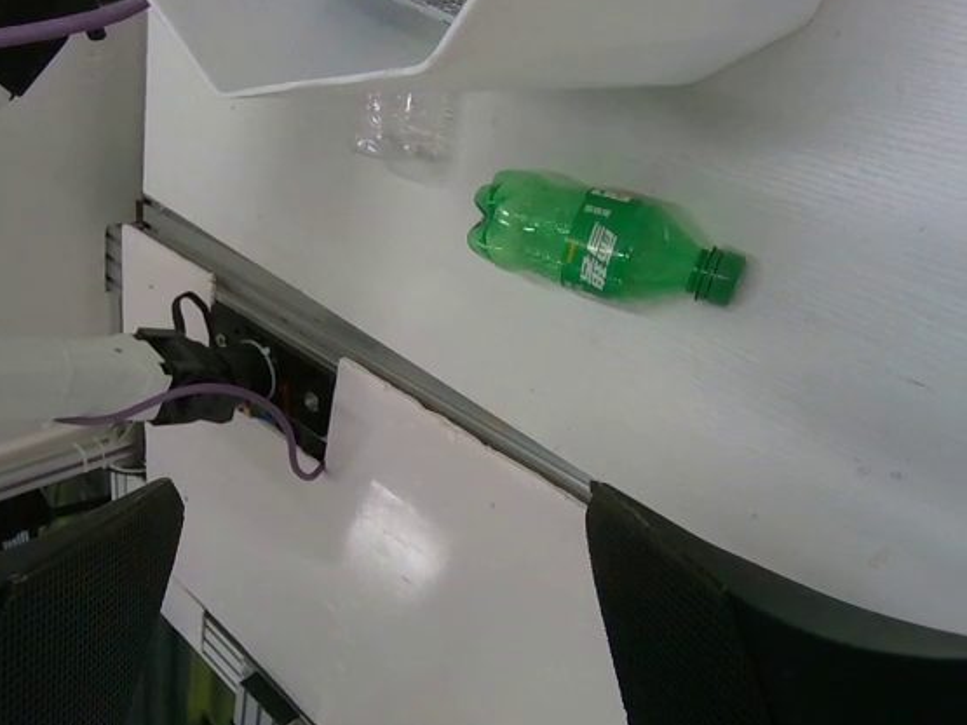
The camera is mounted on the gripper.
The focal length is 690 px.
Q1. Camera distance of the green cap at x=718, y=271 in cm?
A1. about 37.9 centimetres

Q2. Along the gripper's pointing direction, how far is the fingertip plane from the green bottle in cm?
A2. about 23.5 centimetres

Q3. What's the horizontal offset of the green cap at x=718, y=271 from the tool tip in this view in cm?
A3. right: 17.6 centimetres

